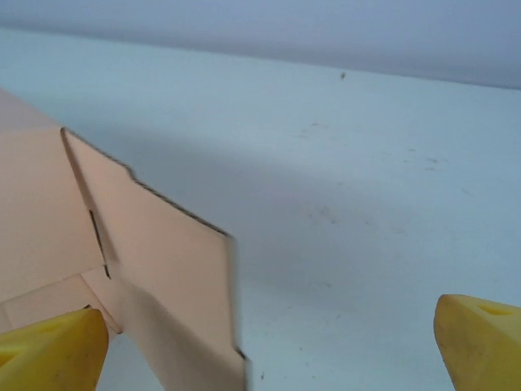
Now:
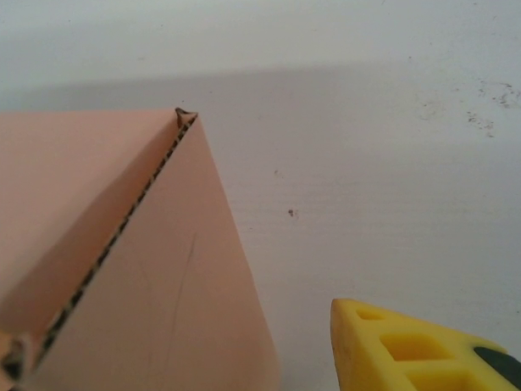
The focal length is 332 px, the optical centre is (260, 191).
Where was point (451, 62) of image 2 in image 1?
[308, 193]
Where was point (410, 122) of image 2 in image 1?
[287, 212]
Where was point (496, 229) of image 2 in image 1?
[308, 255]
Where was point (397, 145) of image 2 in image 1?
[280, 219]
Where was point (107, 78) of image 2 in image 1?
[154, 160]
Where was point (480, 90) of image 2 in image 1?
[315, 206]
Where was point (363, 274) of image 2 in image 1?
[255, 264]
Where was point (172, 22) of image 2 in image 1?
[193, 144]
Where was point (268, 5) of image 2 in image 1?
[240, 150]
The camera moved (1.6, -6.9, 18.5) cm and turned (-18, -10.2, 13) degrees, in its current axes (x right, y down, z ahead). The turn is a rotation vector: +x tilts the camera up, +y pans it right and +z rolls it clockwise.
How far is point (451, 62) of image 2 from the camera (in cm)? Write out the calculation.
Match in image 1: (308, 193)
Lens distortion: small
Without the rotation = (308, 193) rotated by (18, 10.2, -13) degrees = (362, 64)
Parallax in x = 362 - 451 = -89 px
Pixels from centre = 362 - 260 = 102 px
Depth = (focal length · move right - pixels from centre · move ahead) / parallax = (332 · 1.6 - 102 · 18.5) / (-89) = (531.2 - 1887) / (-89) = -1355.8 / (-89) = 15.2 cm
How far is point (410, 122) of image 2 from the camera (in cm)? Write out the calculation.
Match in image 1: (287, 212)
Lens distortion: small
Without the rotation = (287, 212) rotated by (18, 10.2, -13) degrees = (342, 91)
Parallax in x = 342 - 410 = -68 px
Pixels from centre = 342 - 260 = 82 px
Depth = (focal length · move right - pixels from centre · move ahead) / parallax = (332 · 1.6 - 82 · 18.5) / (-68) = (531.2 - 1517) / (-68) = -985.8 / (-68) = 14.5 cm
